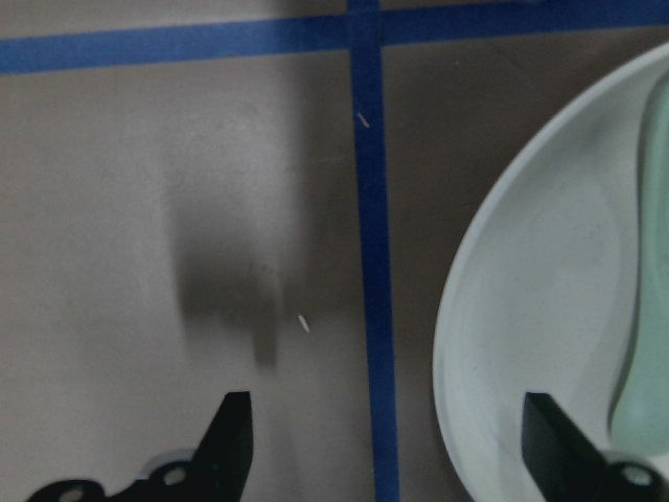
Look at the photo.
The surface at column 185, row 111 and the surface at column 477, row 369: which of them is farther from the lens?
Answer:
The surface at column 477, row 369
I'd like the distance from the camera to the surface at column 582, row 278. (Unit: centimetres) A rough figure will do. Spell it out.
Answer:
Eighteen centimetres
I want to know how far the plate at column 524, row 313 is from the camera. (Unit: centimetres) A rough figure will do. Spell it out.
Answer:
Eighteen centimetres
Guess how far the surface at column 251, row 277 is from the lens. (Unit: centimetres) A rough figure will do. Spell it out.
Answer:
Seventeen centimetres
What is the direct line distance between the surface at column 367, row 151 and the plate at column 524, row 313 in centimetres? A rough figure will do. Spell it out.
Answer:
Eight centimetres
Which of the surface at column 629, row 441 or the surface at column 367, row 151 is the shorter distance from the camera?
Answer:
The surface at column 367, row 151
